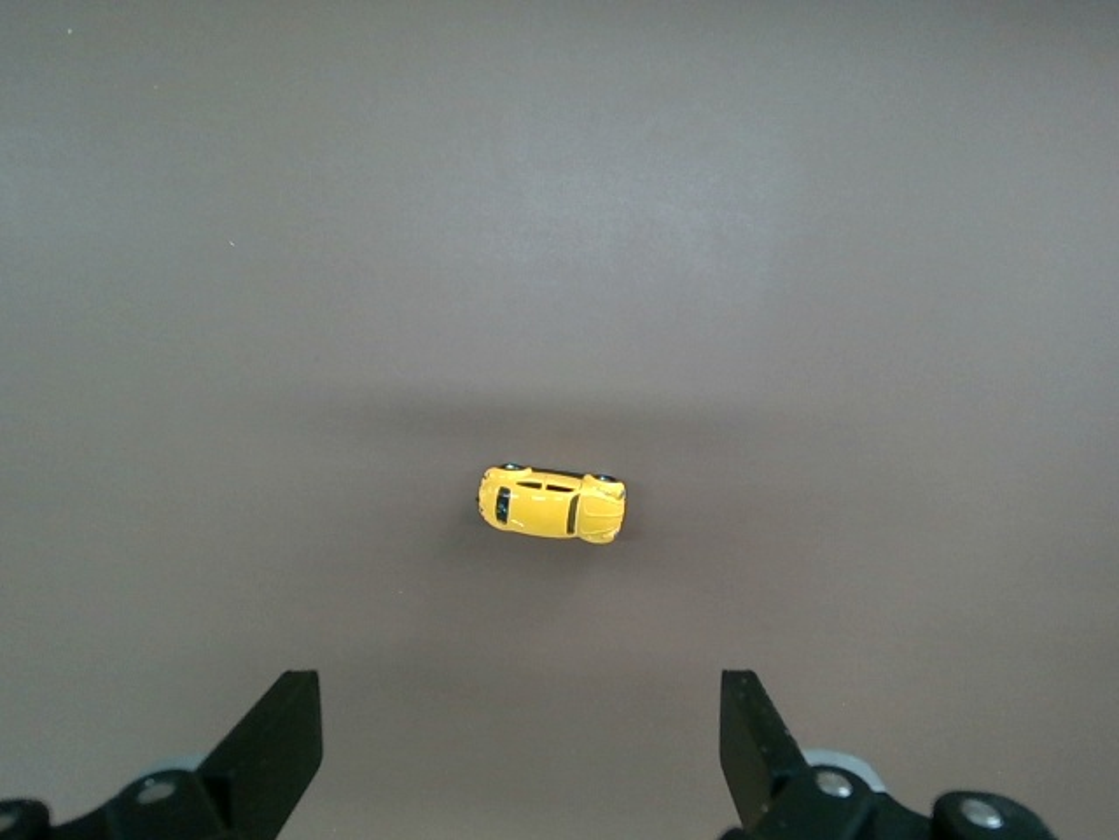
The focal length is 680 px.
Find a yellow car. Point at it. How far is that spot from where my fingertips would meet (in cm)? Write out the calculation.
Where the fingertips would meet: at (522, 684), depth ≈ 16.4 cm
Yellow car: at (521, 499), depth ≈ 47.0 cm
Ahead = object depth - fingertip depth = 47.0 - 16.4 = 30.6 cm
Right of the fingertips ≈ -1.9 cm
Down from the fingertips ≈ -1.2 cm
Total distance = √(ahead² + right² + down²) = √(30.6² + (-1.9)² + (-1.2)²) = 30.7 cm
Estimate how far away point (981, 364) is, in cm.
47.6
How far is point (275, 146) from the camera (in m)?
0.46
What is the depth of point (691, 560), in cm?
51.2
